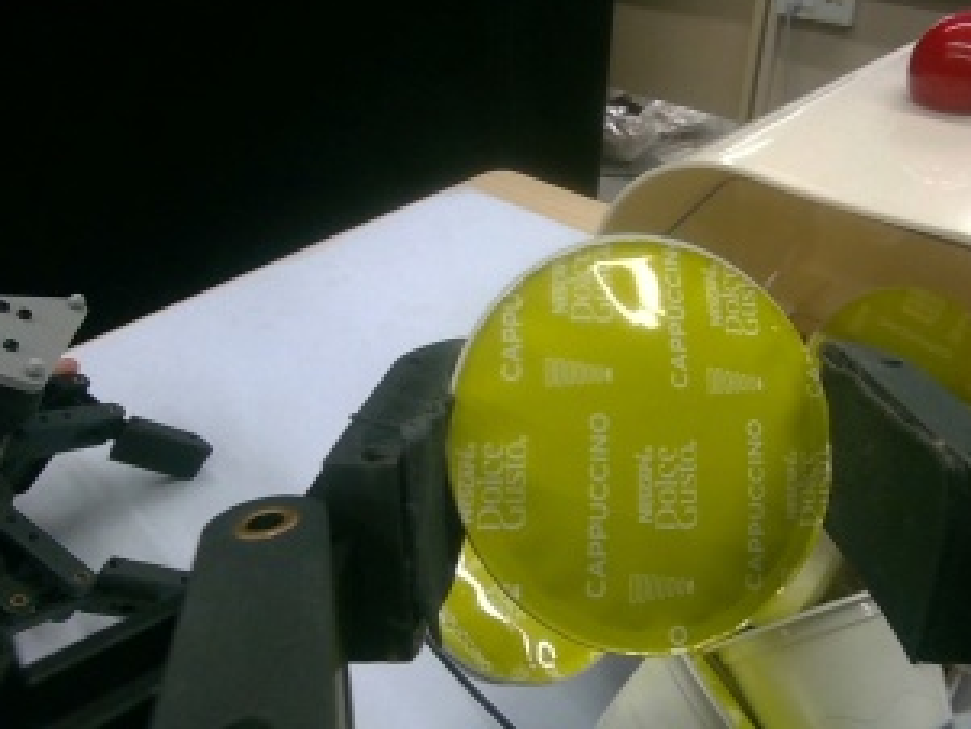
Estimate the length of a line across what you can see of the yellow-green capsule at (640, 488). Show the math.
Physical size ≈ 5.2 cm
Endpoints: (640, 237), (640, 653)
Size in the image = 653 − 237 = 416 px
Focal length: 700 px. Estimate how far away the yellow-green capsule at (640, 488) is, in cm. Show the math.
Depth = focal length × physical size ÷ size in the image = 700 × 5.2 ÷ 416 = 8.8 cm
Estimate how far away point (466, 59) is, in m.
1.225
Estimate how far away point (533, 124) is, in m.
1.439
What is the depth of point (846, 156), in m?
0.156
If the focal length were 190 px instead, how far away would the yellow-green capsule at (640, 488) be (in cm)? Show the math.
Depth = focal length × physical size ÷ size in the image = 190 × 5.2 ÷ 416 = 2.4 cm
